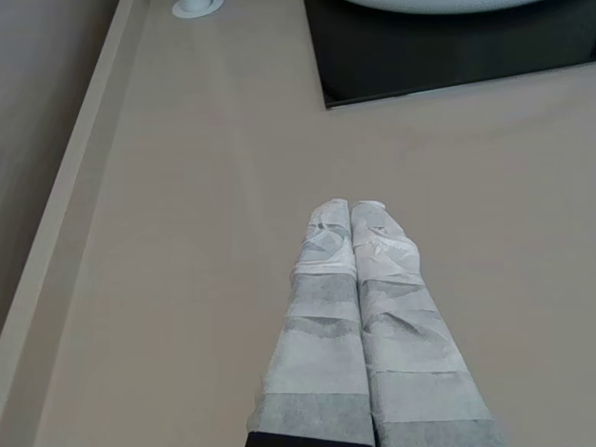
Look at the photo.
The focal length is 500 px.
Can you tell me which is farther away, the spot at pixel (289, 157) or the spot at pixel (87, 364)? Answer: the spot at pixel (289, 157)
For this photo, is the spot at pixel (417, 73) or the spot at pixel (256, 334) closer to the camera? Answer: the spot at pixel (256, 334)
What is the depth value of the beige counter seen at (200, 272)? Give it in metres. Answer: 0.307 m
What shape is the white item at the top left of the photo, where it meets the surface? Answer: Its base is round.
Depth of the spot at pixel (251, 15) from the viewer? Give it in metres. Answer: 0.525 m
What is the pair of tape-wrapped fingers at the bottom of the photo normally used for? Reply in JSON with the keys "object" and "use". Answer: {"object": "gripper fingers", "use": "grasping and holding objects"}
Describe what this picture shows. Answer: Two gripper fingers wrapped in whitish tape reach over a plain beige surface, with part of a black panel holding a pale rounded object at the top right and a small white item at the top left.
